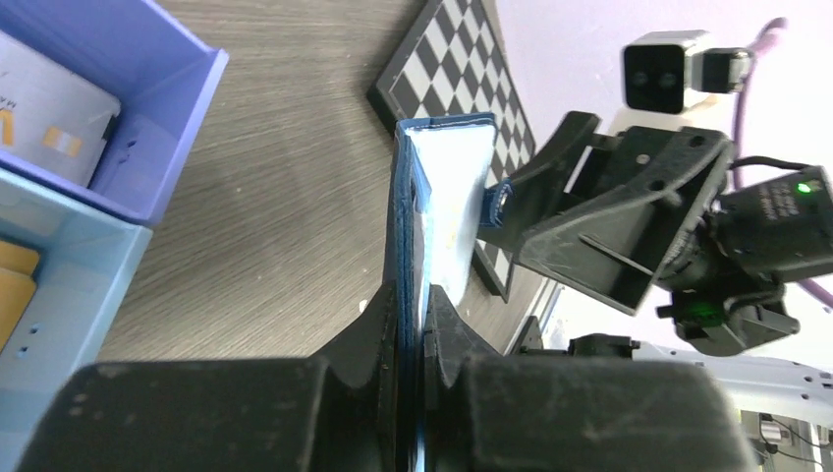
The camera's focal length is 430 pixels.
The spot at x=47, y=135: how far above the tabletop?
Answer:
18 millimetres
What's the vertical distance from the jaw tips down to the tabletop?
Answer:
133 millimetres
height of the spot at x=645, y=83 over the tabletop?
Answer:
207 millimetres
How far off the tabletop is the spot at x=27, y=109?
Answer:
18 millimetres
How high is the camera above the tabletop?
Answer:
218 millimetres
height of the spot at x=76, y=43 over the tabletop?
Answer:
25 millimetres
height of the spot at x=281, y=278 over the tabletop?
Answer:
0 millimetres
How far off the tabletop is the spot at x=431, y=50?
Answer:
21 millimetres
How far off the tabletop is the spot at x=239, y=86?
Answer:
0 millimetres
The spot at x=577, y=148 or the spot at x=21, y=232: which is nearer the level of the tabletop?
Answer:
the spot at x=21, y=232
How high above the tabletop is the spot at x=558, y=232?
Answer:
169 millimetres
